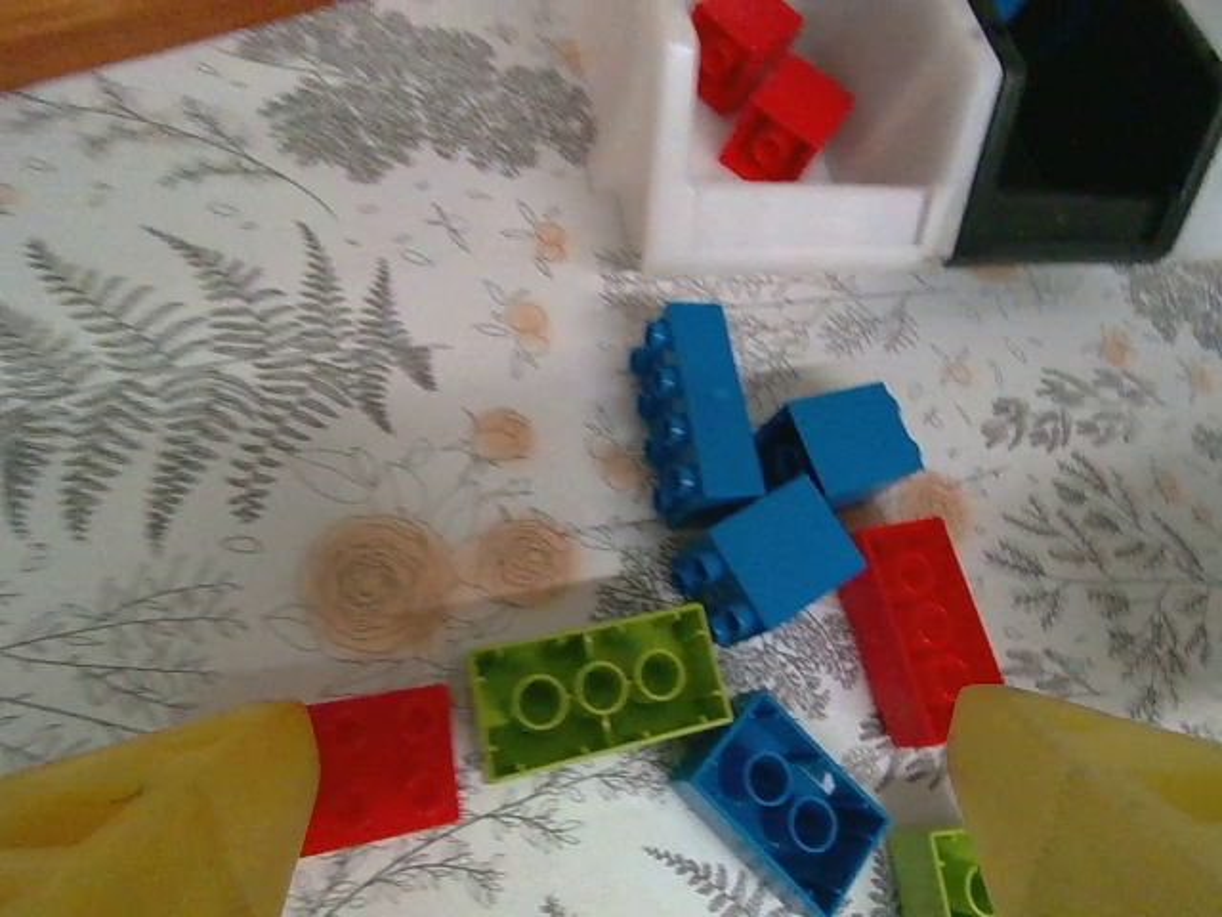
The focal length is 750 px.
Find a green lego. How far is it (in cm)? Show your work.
Position in the image: (631, 682)
Edge pixels: (478, 716), (715, 662)
Size in the image = √((715 - 478)² + (716 - 662)²) = 243 px
Physical size ≈ 6.3 cm
Distance from the camera = focal length · physical size / size in the image = 750 · 6.3 / 243 = 19.4 cm
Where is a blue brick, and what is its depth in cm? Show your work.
Position in the image: (760, 782)
Edge pixels: (714, 734), (854, 877)
Size in the image = √((854 - 714)² + (877 - 734)²) = 200 px
Physical size ≈ 5.0 cm
Distance from the camera = focal length · physical size / size in the image = 750 · 5.0 / 200 = 18.8 cm
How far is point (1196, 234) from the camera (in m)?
0.312
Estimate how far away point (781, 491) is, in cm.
21.2
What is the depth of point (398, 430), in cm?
22.1
